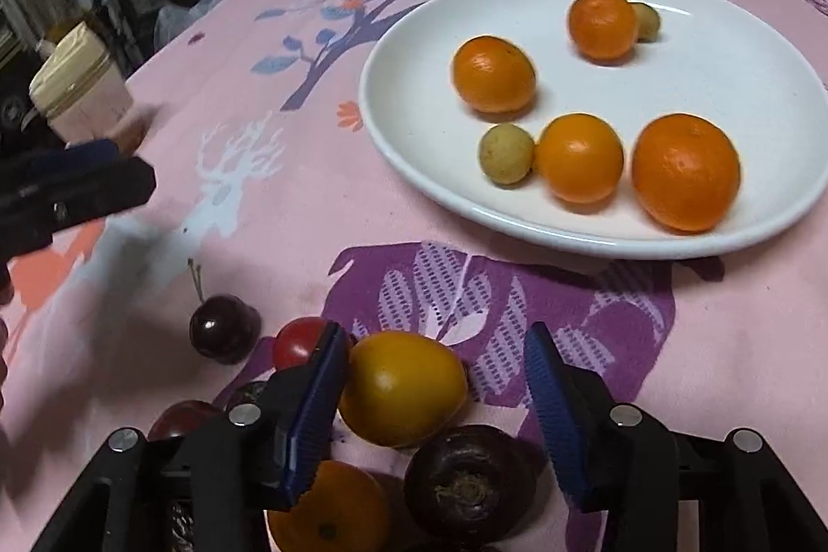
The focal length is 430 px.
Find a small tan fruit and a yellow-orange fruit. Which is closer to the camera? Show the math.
Small tan fruit: pixel (506, 153), depth ≈ 17.1 cm
Yellow-orange fruit: pixel (402, 388), depth ≈ 11.7 cm
Comparison: 11.7 < 17.1
Closer to the camera: yellow-orange fruit
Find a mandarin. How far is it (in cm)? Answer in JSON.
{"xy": [684, 174], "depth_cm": 13.2}
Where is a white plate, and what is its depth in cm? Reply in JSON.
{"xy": [804, 174], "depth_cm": 13.3}
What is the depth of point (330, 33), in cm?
34.2
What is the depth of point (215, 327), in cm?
15.5
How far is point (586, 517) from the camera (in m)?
0.105
